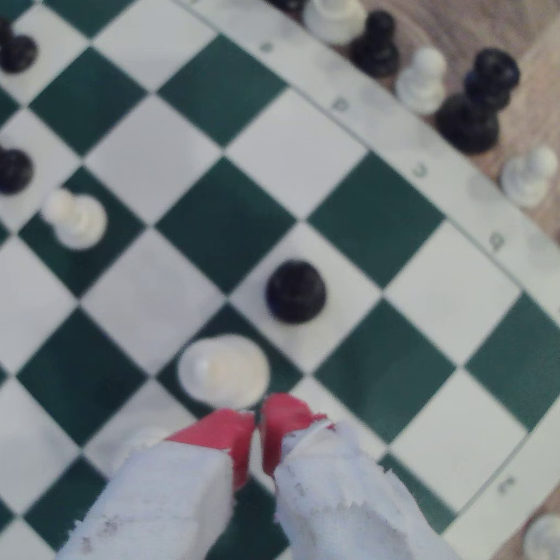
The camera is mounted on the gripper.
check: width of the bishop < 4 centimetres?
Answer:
Yes
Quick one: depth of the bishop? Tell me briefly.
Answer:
Roughly 19.8 centimetres from the viewpoint.
